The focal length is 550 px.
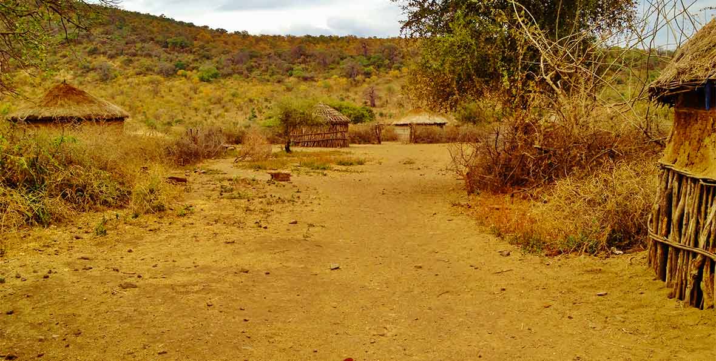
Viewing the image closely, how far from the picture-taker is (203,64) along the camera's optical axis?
51094mm

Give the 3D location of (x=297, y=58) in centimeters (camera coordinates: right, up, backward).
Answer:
(-659, 1321, -5981)

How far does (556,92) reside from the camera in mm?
10172

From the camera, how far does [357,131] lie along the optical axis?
32.4 metres

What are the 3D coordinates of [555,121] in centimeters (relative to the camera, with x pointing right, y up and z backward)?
(341, 102, -957)

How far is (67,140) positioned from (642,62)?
9309 millimetres

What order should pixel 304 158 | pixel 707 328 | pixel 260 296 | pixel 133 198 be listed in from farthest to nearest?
pixel 304 158
pixel 133 198
pixel 260 296
pixel 707 328

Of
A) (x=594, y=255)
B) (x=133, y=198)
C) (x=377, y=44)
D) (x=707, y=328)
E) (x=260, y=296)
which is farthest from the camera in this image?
(x=377, y=44)

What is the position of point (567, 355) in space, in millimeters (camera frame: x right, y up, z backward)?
(1563, -1305, -4129)

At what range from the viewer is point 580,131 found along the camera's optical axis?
899 centimetres

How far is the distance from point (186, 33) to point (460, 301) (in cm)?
6040

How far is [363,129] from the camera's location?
107 ft

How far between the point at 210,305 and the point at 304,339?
3.75ft

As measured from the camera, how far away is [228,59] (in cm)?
5416

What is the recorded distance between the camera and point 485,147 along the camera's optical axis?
11.0 metres

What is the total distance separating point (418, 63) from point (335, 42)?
63.0m

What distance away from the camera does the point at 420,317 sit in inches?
198

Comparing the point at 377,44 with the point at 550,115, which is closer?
the point at 550,115

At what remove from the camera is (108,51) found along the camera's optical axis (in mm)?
46938

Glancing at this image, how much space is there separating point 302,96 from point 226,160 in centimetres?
2562

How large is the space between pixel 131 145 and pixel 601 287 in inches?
427

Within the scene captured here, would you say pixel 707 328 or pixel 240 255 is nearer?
pixel 707 328

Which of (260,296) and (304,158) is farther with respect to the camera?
(304,158)
